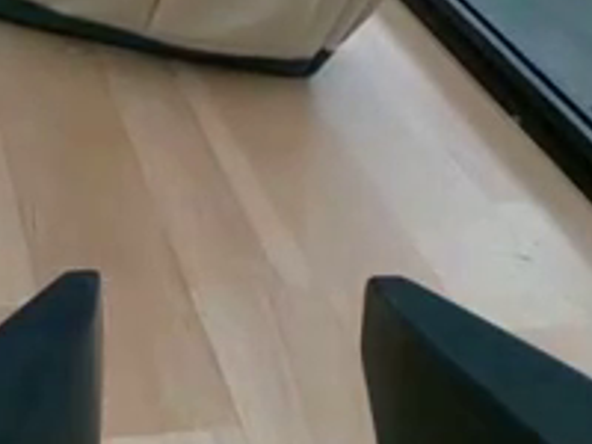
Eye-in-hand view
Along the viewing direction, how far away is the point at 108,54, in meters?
~0.399 m.
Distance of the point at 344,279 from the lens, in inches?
~13.2 in.
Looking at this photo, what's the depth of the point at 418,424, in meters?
~0.091 m.
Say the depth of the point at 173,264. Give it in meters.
~0.311 m.
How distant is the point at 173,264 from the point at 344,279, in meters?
~0.061 m.
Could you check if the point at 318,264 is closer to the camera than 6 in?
No.
